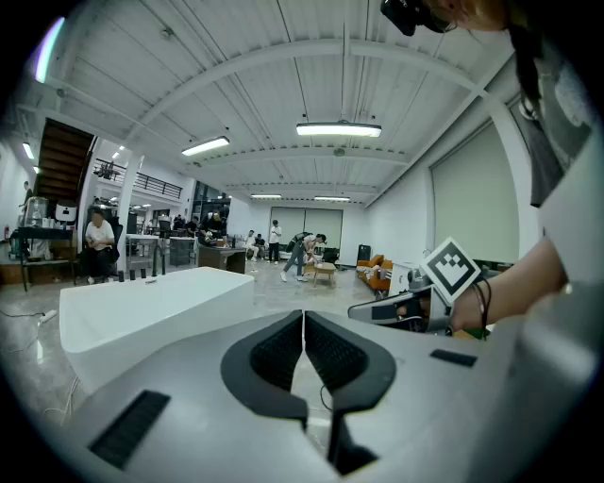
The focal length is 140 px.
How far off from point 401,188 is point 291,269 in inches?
162.37

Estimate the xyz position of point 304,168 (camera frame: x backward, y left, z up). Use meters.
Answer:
(-3.639, -0.093, 1.991)

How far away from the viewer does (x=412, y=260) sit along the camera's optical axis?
243.8 centimetres

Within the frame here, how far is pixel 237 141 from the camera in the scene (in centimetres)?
248.8

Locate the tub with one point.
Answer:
(142, 306)

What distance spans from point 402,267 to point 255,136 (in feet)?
11.77

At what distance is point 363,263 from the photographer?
433.5 cm

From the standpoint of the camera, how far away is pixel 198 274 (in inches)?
50.66

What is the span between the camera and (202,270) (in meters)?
1.44

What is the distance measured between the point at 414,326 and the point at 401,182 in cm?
402.9

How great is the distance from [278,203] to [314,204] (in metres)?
1.34

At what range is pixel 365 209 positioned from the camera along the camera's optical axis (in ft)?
16.49

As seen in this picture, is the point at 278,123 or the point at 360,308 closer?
the point at 360,308

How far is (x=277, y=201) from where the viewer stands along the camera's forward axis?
5252 millimetres

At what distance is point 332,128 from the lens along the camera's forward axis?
1.68 meters

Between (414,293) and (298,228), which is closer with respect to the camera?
(414,293)

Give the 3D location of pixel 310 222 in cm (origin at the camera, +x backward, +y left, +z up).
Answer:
(-523.8, -33.6, 71.2)
